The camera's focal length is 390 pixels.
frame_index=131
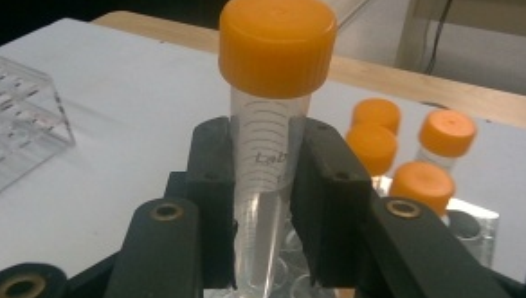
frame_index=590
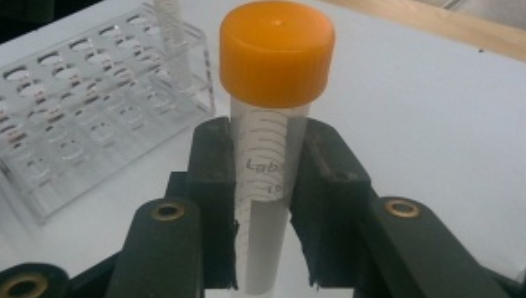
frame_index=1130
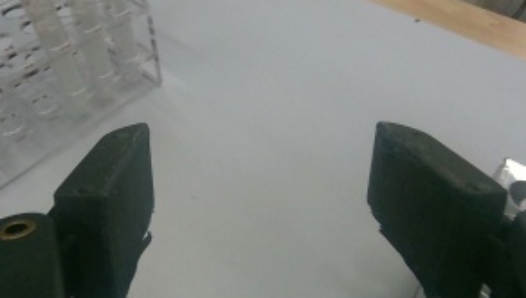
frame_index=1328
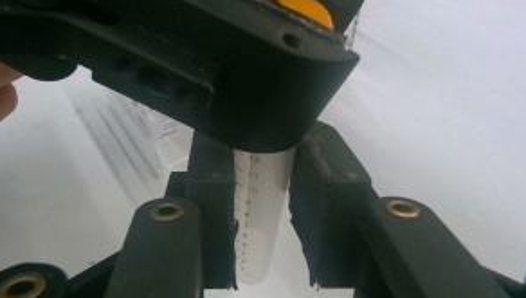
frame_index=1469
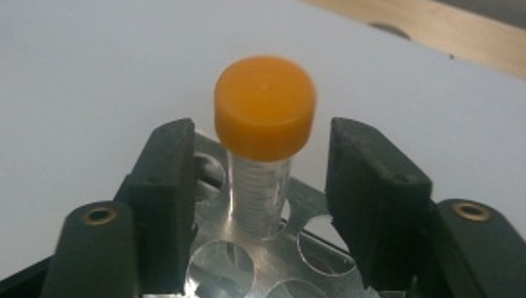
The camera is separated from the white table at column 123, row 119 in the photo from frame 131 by 15.4 in.
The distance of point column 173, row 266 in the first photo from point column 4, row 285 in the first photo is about 1.0 in.
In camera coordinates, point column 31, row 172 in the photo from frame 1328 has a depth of 9.2 in.
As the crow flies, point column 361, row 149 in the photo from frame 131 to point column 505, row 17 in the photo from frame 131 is 57.9 in.
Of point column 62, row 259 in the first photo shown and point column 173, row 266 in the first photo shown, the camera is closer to point column 173, row 266 in the first photo shown.
